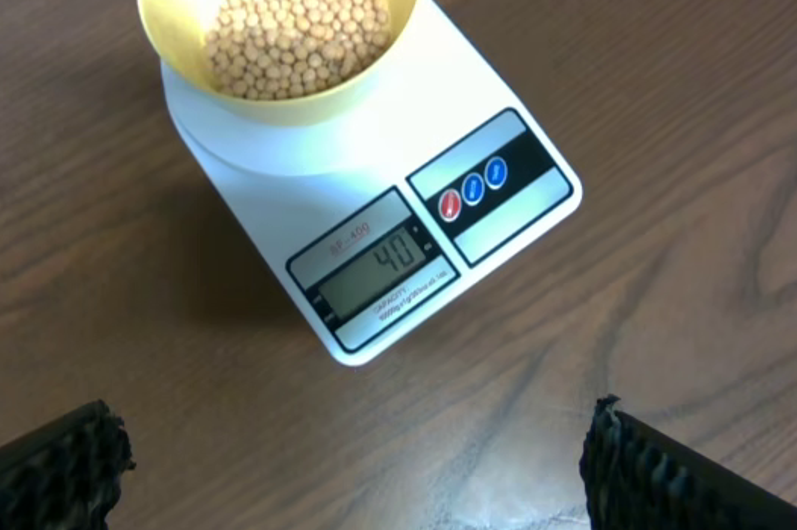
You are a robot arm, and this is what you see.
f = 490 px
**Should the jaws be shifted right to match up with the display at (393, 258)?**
Yes

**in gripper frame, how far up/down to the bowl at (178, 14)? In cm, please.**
up 7.7

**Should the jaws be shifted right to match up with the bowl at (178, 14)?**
No

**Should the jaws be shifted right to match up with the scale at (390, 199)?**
Yes

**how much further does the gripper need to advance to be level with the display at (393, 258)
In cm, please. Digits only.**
14.7

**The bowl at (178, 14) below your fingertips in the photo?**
No

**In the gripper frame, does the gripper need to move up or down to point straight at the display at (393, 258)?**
down

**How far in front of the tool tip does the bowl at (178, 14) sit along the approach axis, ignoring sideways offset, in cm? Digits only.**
16.8

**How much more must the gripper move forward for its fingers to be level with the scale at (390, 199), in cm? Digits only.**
16.2

